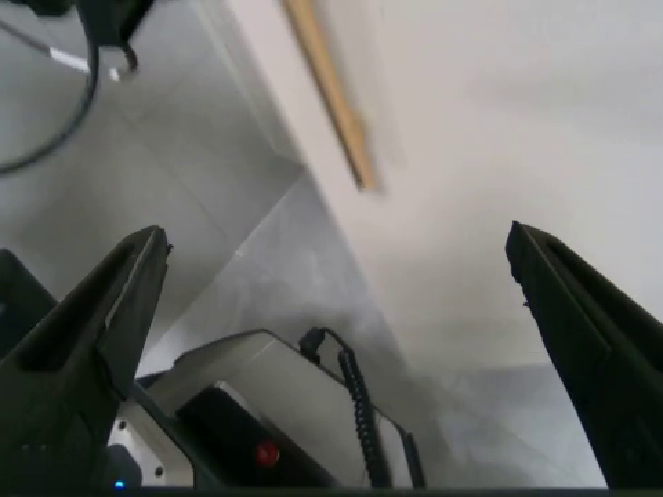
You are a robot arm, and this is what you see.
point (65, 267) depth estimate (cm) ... 79.0
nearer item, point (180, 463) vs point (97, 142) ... point (180, 463)
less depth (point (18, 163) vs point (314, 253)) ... point (18, 163)
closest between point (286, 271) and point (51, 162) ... point (51, 162)
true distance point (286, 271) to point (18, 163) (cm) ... 53.5
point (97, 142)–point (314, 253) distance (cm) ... 47.1
